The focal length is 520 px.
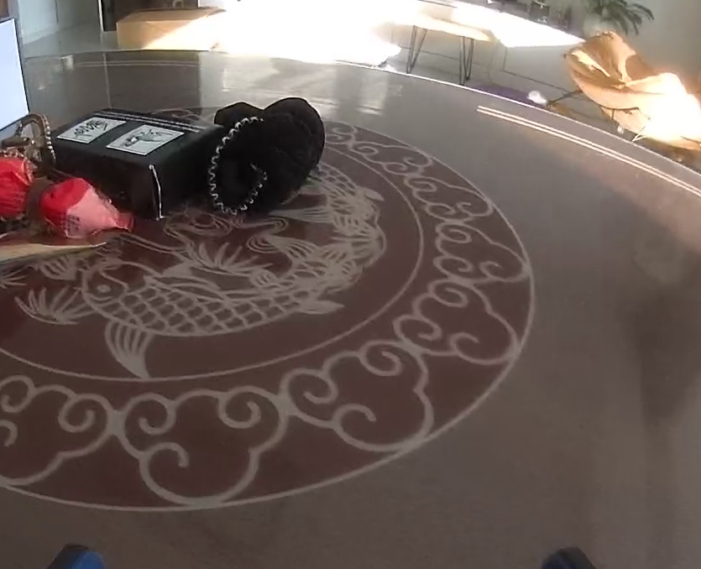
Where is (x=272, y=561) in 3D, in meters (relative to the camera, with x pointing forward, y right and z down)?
(0.122, -0.021, 0.073)

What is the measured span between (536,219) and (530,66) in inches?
103.06

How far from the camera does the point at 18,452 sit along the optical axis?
0.137 meters

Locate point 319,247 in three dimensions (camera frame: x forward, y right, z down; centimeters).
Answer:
(23.9, -1.4, -1.7)

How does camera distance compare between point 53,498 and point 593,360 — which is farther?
point 593,360

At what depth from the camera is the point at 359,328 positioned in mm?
198

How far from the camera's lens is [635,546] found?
0.438ft

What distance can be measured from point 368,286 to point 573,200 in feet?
0.615

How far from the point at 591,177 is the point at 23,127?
0.385 m

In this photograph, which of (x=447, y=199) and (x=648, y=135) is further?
(x=648, y=135)

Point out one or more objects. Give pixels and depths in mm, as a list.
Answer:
- black knit glove (267, 158): 240 mm
- black box (133, 148): 242 mm

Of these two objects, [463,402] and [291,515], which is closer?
[291,515]

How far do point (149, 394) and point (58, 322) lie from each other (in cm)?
6.1

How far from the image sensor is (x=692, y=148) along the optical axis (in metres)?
1.673

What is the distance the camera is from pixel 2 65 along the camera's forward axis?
347 mm

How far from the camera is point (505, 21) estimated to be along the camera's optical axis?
2.408 metres

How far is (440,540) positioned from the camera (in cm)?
13.2

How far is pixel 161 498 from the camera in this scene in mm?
133
